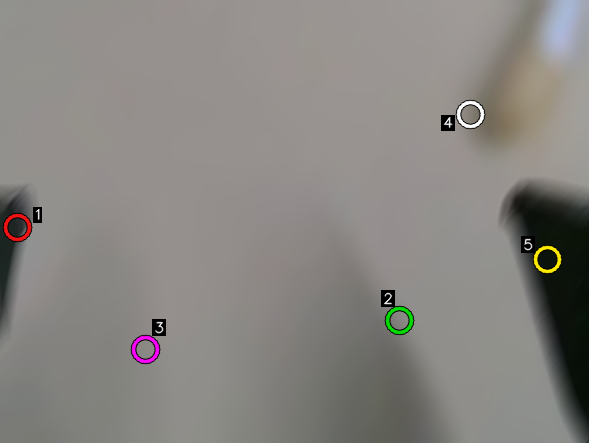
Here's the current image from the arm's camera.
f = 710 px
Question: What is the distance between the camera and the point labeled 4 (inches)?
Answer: 6.9 in.

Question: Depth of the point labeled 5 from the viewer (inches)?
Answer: 3.8 in.

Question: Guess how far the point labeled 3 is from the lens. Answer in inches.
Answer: 5.0 in.

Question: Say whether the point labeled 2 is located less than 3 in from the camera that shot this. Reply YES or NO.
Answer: NO.

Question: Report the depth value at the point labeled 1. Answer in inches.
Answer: 3.9 in.

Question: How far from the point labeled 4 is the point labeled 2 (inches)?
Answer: 2.4 in.

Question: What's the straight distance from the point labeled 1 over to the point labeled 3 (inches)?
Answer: 1.5 in.

